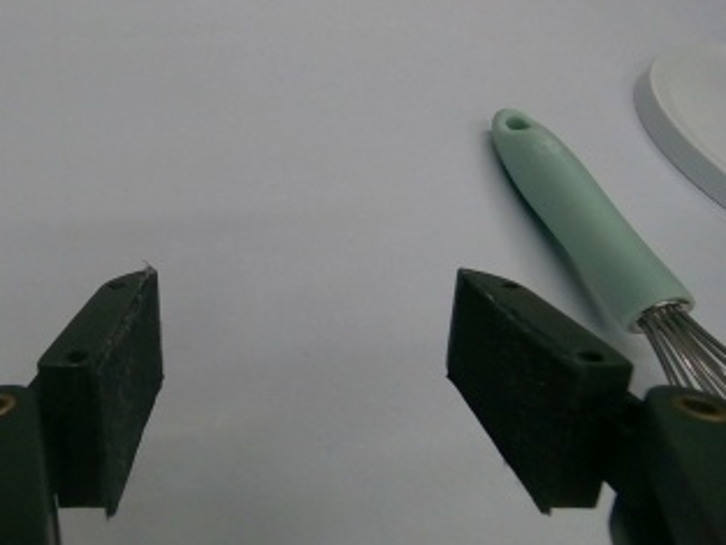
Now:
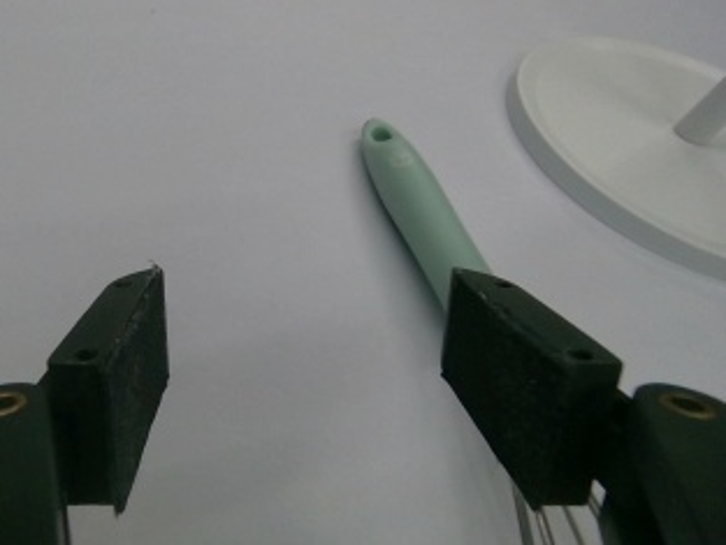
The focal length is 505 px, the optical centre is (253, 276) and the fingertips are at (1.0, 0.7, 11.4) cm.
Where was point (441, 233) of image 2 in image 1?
[596, 223]
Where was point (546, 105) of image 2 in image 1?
[683, 106]
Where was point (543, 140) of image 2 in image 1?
[684, 139]
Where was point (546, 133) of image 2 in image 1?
[686, 132]
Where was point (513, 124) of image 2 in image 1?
[645, 123]
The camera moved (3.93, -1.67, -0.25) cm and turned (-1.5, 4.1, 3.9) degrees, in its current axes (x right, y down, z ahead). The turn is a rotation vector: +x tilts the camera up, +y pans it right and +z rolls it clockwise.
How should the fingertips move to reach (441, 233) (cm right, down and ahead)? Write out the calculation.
Same point in image 1: (596, 223)
Lens distortion: small
Without the rotation = (596, 223) rotated by (1.5, -4.1, -3.9) degrees = (542, 191)
Parallax in x = 542 − 441 = 101 px
Pixels from centre = 542 − 253 = 289 px
Depth = (focal length × move right − pixels from centre × move ahead) / parallax = (505 × 3.93 − 289 × (-0.25)) / 101 = (1984.65 − (-72.25)) / 101 = 2056.9 / 101 = 20.4 cm
Right of the camera = (x − centre x) × depth / focal length = (441 − 253) × 20.4 / 505 = 7.6 cm
Down from the camera = (y − centre y) × depth / focal length = (233 − 276) × 20.4 / 505 = -1.7 cm
Offset = (right, down, depth) − fingertips = (7.6, -1.7, 20.4) − (1.0, 0.7, 11.4) = (6.6, -2.4, 9.0) cm
Between the fingers? no
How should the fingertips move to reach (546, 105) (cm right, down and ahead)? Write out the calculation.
Same point in image 1: (683, 106)
Lens distortion: small
Without the rotation = (683, 106) rotated by (1.5, -4.1, -3.9) degrees = (616, 74)
Parallax in x = 616 − 546 = 70 px
Pixels from centre = 616 − 253 = 363 px
Depth = (focal length × move right − pixels from centre × move ahead) / parallax = (505 × 3.93 − 363 × (-0.25)) / 70 = (1984.65 − (-90.75)) / 70 = 2075.4 / 70 = 29.6 cm
Right of the camera = (x − centre x) × depth / focal length = (546 − 253) × 29.6 / 505 = 17.2 cm
Down from the camera = (y − centre y) × depth / focal length = (105 − 276) × 29.6 / 505 = -10.0 cm
Offset = (right, down, depth) − fingertips = (17.2, -10.0, 29.6) − (1.0, 0.7, 11.4) = (16.2, -10.7, 18.2) cm
Between the fingers? no
